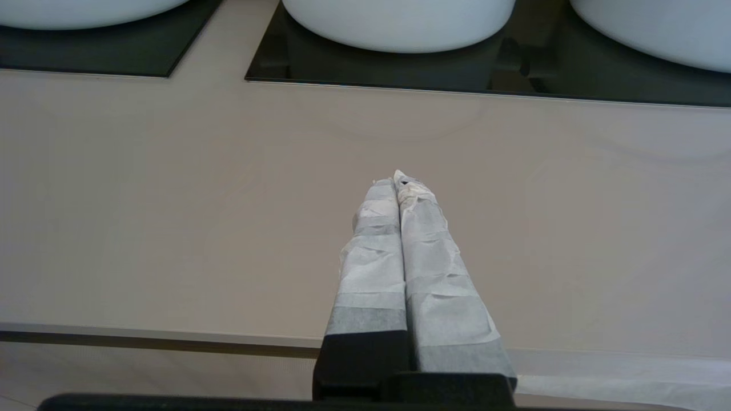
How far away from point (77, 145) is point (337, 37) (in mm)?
284

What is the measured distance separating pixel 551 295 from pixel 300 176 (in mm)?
210

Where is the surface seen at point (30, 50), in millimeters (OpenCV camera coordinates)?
(-380, -178, 411)

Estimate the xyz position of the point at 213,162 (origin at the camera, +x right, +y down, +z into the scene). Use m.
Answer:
(-0.133, -0.039, 0.318)

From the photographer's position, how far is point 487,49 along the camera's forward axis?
0.428m

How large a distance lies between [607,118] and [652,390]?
0.256 m

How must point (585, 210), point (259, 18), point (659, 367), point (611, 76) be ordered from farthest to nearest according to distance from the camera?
1. point (259, 18)
2. point (611, 76)
3. point (585, 210)
4. point (659, 367)

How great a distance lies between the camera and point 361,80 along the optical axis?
1.283ft

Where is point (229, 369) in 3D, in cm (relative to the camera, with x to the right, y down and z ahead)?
(-8.5, 9.9, 22.5)

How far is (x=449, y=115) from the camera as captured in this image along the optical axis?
0.360 m

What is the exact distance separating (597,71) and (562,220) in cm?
22.7

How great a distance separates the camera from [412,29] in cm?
39.5

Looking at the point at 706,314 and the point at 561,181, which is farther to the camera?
the point at 561,181

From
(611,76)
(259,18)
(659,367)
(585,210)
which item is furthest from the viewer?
(259,18)

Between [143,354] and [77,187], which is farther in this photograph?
[77,187]

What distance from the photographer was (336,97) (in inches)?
14.75

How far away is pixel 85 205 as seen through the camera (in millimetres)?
289

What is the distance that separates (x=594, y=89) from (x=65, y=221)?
0.504m

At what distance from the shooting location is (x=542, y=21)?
474 millimetres

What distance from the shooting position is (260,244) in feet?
0.885

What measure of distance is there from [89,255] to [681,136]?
0.515 m

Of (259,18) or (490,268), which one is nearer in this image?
(490,268)

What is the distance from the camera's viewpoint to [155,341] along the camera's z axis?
228 millimetres
